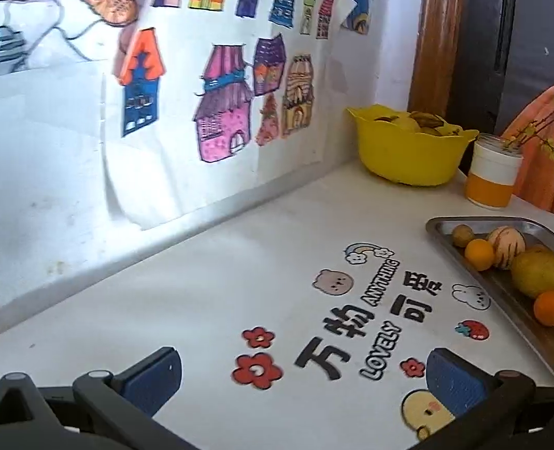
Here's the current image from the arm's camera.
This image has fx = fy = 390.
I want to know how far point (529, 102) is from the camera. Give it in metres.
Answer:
I'd estimate 0.711 metres.
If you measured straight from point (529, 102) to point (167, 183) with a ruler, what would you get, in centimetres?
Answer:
The distance is about 81.6 centimetres.
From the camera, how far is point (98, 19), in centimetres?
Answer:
20.6 centimetres, roughly.
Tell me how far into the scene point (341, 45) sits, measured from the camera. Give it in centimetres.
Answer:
It's roughly 51.3 centimetres from the lens.
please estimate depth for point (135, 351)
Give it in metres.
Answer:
It's roughly 0.211 metres from the lens.
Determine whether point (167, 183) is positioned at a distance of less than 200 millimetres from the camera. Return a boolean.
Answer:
false
